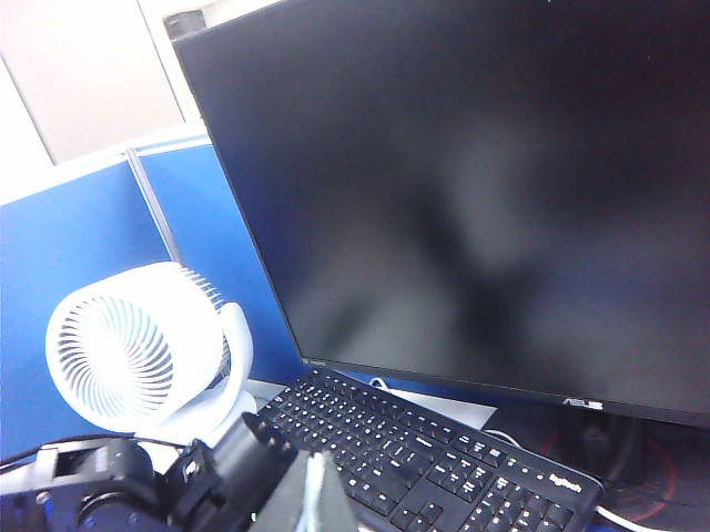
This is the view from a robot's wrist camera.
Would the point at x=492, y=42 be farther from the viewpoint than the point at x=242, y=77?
no
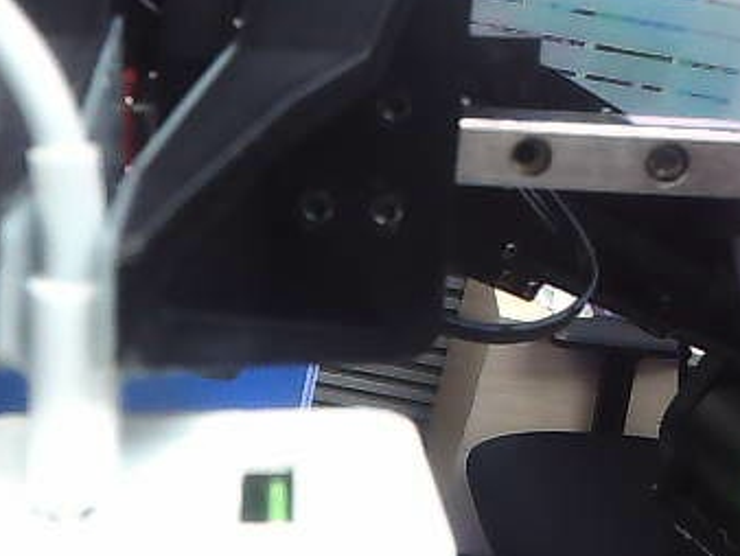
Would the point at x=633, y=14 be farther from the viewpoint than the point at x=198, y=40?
yes
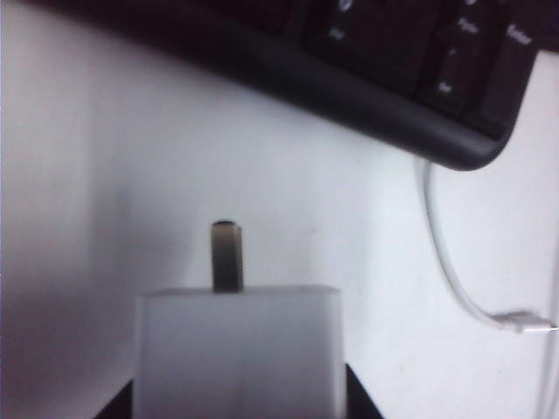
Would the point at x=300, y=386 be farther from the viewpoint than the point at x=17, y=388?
no
